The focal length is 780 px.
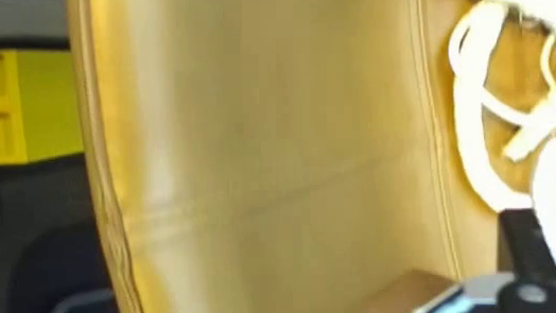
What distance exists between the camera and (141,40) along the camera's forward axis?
0.281 metres

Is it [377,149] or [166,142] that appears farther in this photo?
[377,149]

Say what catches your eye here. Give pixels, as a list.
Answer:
- thin rope (545, 186)

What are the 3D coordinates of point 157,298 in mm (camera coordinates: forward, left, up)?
(281, 41, -50)

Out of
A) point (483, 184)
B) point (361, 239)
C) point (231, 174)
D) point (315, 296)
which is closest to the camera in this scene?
point (231, 174)

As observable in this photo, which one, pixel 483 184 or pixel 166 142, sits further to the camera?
pixel 483 184

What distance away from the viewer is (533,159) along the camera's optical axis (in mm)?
487

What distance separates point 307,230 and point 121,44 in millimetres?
127

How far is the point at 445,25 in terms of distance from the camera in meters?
0.488

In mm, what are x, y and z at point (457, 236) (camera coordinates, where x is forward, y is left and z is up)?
(495, -117, -52)

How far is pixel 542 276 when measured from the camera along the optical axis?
129 millimetres

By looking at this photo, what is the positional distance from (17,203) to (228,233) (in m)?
1.152

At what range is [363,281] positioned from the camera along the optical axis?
400mm

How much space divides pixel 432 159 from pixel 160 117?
9.67 inches

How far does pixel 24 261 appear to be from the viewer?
4.580 ft

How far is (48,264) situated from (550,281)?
1341 millimetres

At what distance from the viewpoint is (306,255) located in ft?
1.169

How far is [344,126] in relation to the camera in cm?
40.4
